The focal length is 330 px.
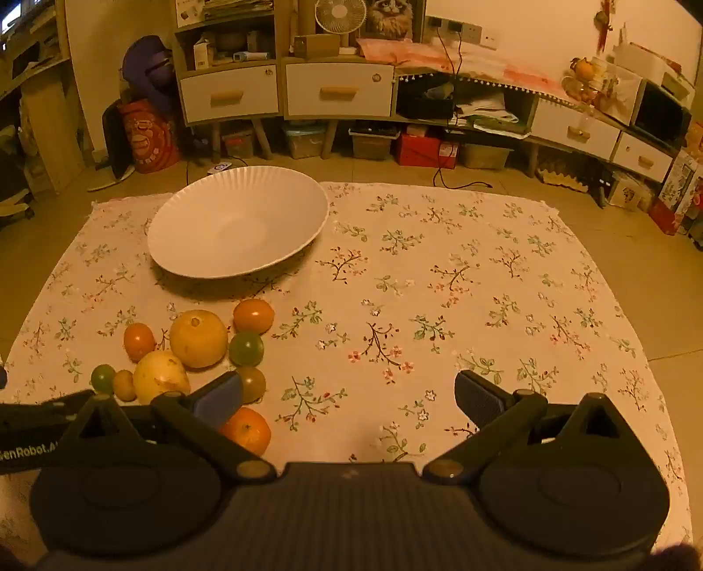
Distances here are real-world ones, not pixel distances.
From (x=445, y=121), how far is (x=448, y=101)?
0.082 m

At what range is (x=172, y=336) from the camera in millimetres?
243

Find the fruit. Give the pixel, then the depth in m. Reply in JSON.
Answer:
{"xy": [199, 337], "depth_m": 0.242}

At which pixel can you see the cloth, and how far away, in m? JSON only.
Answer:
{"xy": [440, 286], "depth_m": 0.327}

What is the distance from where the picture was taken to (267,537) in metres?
0.035

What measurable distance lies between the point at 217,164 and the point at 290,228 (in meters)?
1.045

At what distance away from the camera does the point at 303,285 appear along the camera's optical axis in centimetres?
32.6

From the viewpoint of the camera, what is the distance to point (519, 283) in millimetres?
335

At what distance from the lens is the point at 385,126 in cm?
108.9

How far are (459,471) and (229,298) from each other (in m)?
0.302

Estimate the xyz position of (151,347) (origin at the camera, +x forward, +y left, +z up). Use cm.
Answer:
(25.9, 18.2, -4.5)

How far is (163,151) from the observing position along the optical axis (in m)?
1.138

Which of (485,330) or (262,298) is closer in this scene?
(485,330)

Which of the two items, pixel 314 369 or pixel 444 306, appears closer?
pixel 314 369

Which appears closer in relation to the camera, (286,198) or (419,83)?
(286,198)

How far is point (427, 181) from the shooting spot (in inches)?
43.38

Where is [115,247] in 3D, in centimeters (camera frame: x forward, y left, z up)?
(35.9, 31.7, 6.9)

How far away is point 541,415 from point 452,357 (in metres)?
0.206

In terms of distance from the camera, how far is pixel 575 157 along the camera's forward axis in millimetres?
1131
